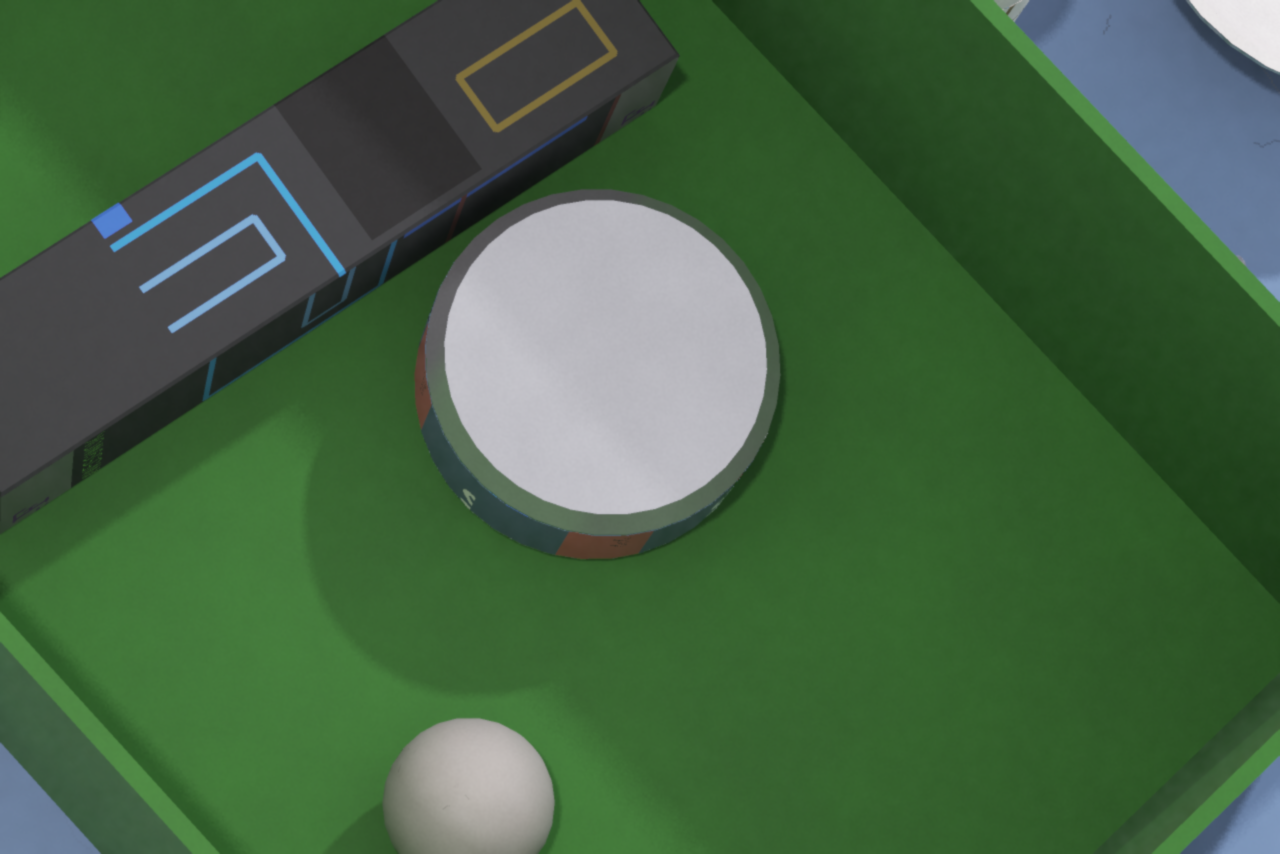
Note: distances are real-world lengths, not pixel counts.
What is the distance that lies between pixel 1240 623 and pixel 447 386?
20.9 cm

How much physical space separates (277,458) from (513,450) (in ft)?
0.209

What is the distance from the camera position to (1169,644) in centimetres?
100.6

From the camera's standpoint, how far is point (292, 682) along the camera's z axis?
38.20 inches

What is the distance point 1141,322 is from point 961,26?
0.287 feet

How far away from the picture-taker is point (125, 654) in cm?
96.6

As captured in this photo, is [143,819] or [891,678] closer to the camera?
[143,819]

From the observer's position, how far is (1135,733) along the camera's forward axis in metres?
0.999

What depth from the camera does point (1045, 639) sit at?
1.001m

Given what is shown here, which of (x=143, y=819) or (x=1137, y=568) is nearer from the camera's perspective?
(x=143, y=819)

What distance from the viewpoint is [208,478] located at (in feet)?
3.213

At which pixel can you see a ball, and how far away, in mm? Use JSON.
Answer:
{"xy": [468, 792], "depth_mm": 930}

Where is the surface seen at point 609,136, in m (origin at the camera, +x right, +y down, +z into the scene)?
(-0.008, -0.072, 1.016)

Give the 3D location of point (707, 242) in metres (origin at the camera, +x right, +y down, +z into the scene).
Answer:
(0.016, -0.044, 0.976)

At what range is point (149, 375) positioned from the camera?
0.943 metres

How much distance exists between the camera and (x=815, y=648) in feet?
3.254

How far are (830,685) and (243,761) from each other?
0.143 metres
